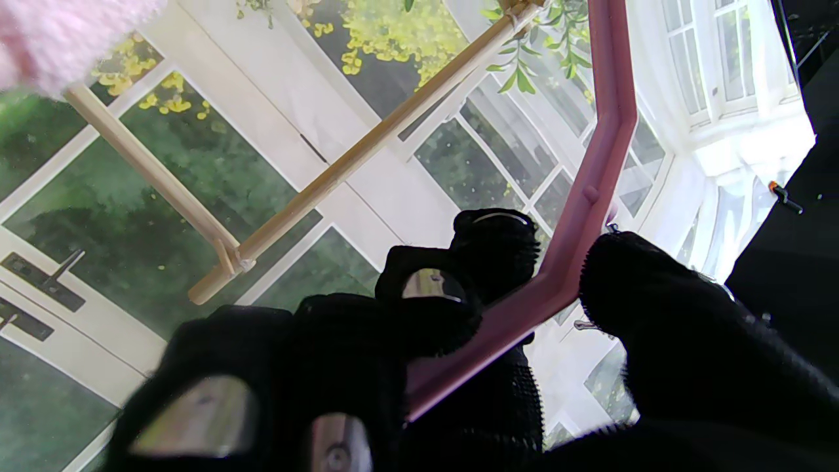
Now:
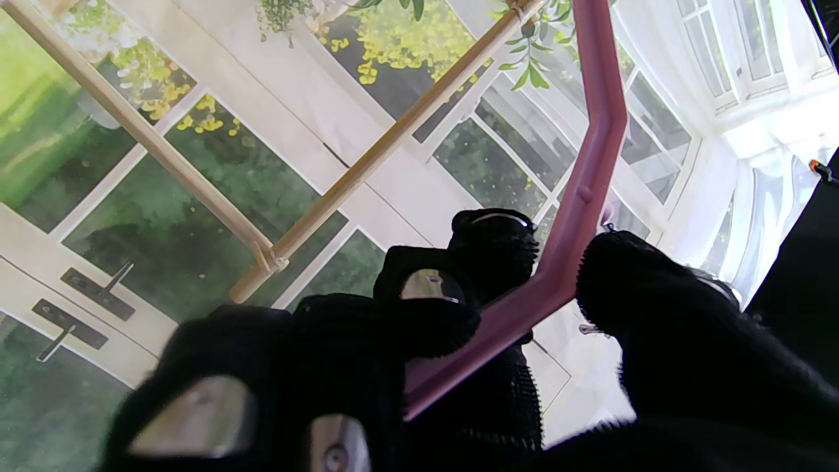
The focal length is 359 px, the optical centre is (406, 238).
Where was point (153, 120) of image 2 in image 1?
[112, 97]
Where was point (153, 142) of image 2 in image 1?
[106, 125]
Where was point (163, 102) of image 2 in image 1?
[124, 77]
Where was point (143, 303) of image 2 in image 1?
[94, 293]
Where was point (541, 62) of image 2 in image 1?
[529, 66]
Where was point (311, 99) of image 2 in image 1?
[290, 86]
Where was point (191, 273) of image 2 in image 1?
[149, 264]
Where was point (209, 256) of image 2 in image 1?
[170, 247]
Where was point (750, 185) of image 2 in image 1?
[715, 203]
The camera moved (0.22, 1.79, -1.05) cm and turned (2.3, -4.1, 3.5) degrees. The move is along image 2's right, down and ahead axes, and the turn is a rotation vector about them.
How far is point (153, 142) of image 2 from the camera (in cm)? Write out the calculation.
In image 1: (106, 125)
Lens distortion: small
Corrected for the turn = (106, 125) rotated by (-2.3, 4.1, -3.5) degrees = (145, 163)
Disparity in y = 163 − 142 = 21 px
Pixels from centre = 163 − 238 = -75 px
Depth = (focal length × move down − pixels from centre × move ahead) ÷ disparity = (359 × 1.79 − (-75) × (-1.05)) ÷ 21 = (642.61 − 78.75) ÷ 21 = 563.86 ÷ 21 = 26.9 cm
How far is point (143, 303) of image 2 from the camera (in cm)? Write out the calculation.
In image 1: (94, 293)
Lens distortion: small
Corrected for the turn = (94, 293) rotated by (-2.3, 4.1, -3.5) degrees = (138, 322)
Disparity in y = 322 − 303 = 19 px
Pixels from centre = 322 − 238 = 84 px
Depth = (focal length × move down − pixels from centre × move ahead) ÷ disparity = (359 × 1.79 − 84 × (-1.05)) ÷ 19 = (642.61 − (-88.2)) ÷ 19 = 730.81 ÷ 19 = 38.5 cm
